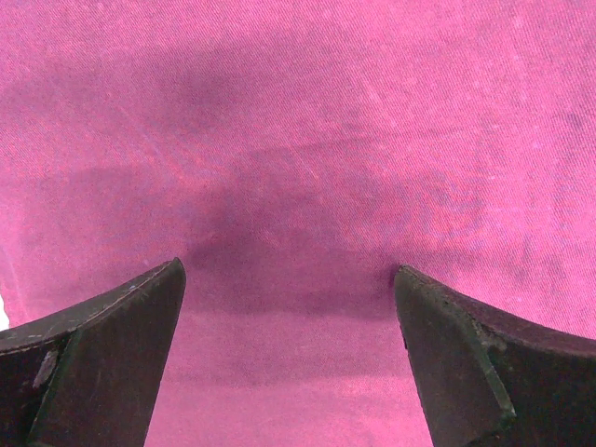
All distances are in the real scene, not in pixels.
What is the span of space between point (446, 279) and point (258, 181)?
3.41 inches

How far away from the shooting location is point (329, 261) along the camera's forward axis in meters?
0.153

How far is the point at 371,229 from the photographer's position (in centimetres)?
14.5

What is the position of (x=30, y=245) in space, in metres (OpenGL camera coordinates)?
(-0.123, -0.009, -0.170)

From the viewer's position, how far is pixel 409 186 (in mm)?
138

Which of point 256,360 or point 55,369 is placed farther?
point 256,360

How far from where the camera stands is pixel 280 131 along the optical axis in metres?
0.135

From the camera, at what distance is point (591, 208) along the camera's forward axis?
13.1 centimetres

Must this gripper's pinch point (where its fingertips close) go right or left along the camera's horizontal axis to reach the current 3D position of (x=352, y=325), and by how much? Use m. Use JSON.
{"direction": "right", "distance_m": 0.029}

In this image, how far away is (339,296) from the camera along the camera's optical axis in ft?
0.518

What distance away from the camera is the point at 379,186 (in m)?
0.139

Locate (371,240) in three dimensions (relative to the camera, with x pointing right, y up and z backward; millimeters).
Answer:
(32, -6, -147)

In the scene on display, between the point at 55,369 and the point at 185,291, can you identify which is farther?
the point at 185,291

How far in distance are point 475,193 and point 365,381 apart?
10.0cm

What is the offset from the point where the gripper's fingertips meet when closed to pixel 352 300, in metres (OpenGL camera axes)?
(0.028, -0.013, -0.009)

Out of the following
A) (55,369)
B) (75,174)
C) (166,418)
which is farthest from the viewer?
(166,418)

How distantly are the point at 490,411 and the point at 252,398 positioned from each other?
13.5 centimetres

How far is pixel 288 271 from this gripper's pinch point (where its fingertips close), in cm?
0.8

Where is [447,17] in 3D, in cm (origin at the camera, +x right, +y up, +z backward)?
(5.0, 6.7, -11.6)

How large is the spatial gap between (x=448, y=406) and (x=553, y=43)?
0.381 ft

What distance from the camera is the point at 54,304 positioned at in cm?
18.1

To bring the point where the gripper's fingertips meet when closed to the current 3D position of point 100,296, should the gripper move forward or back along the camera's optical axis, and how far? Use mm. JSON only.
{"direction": "back", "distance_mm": 45}

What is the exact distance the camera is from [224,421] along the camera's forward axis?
195 mm

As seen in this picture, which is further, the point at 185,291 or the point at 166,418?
the point at 166,418

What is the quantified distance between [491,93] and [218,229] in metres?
0.113

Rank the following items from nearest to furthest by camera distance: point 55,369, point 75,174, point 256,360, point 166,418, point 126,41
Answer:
point 55,369 < point 126,41 < point 75,174 < point 256,360 < point 166,418

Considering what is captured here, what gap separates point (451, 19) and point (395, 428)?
0.591 ft
